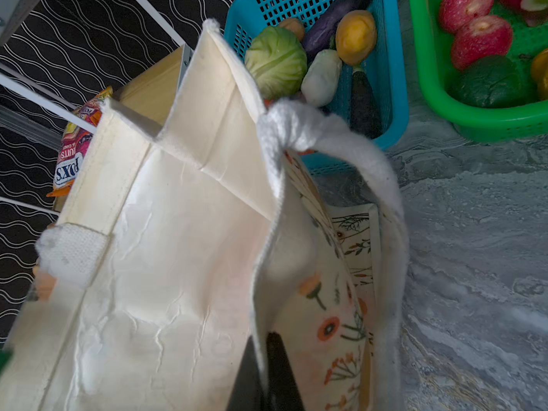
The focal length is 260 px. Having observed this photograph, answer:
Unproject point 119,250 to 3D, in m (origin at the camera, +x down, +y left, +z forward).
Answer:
(0.030, 0.110, 0.179)

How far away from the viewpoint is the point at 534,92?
0.271 metres

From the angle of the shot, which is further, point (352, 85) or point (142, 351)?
point (352, 85)

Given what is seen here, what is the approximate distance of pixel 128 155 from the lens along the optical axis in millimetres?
165

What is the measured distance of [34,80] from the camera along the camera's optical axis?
1.963 ft

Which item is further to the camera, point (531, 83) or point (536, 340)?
point (531, 83)

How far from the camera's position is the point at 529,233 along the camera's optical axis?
0.261m

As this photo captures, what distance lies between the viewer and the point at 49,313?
0.170m

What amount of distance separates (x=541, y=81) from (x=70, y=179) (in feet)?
1.952

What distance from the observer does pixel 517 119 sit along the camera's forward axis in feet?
0.680

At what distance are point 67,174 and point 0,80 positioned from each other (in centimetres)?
24.1

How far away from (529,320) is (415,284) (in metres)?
0.090

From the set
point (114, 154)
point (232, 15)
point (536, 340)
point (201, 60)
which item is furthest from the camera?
point (232, 15)

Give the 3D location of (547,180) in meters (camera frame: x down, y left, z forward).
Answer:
(-0.023, -0.269, 0.266)

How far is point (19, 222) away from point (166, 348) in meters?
0.749

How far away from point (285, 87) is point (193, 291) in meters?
0.313

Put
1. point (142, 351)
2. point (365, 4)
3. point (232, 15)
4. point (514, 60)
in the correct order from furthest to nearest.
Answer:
point (232, 15), point (365, 4), point (514, 60), point (142, 351)

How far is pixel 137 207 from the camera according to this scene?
0.175 metres

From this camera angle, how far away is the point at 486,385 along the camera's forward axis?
0.243 meters

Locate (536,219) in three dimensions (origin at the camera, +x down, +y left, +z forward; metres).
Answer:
(0.013, -0.253, 0.262)

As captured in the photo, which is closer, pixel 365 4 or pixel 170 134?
pixel 170 134

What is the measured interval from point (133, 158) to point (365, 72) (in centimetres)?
33.8

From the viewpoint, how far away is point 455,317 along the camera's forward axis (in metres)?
0.268
